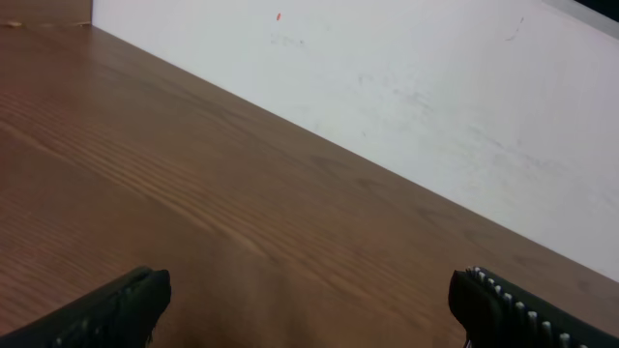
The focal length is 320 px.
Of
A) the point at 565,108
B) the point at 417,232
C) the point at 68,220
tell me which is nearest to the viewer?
the point at 68,220

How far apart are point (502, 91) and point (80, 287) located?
612mm

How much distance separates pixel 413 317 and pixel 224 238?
21.7 centimetres

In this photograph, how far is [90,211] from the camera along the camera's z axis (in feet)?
0.920

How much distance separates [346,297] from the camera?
1.055 feet

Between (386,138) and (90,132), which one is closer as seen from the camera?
(90,132)

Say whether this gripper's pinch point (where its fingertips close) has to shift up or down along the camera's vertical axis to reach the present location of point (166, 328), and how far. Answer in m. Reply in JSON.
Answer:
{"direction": "down", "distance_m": 0.079}

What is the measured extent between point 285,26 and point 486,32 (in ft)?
1.077

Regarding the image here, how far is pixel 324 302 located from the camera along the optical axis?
0.999 ft

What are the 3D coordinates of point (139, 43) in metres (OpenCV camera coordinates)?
(-0.337, -0.256, 0.611)

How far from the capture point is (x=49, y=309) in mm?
208

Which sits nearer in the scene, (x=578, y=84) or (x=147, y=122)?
(x=147, y=122)

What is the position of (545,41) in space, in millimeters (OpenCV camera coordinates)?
(361, -207, 481)

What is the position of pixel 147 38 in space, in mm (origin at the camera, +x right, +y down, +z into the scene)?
(-318, -264, 603)

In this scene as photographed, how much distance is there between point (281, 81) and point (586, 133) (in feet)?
1.751

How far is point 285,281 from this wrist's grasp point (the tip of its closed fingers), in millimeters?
224

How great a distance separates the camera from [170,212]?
31.8cm

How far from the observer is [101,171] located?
32.3cm

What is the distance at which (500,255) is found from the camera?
52.5 cm

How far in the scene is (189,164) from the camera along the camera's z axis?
0.390 metres

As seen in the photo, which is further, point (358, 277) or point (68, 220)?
point (358, 277)

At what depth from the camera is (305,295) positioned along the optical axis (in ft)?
0.991

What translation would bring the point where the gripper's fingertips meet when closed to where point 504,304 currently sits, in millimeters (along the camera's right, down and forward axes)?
(49, -1, -18)

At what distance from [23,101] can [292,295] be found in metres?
0.379

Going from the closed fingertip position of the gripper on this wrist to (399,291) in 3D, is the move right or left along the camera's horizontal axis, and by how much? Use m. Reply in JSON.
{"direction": "right", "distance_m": 0.102}

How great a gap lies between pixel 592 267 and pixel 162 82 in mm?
893

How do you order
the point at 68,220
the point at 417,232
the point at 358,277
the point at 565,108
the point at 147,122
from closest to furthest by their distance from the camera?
the point at 68,220 → the point at 358,277 → the point at 147,122 → the point at 417,232 → the point at 565,108
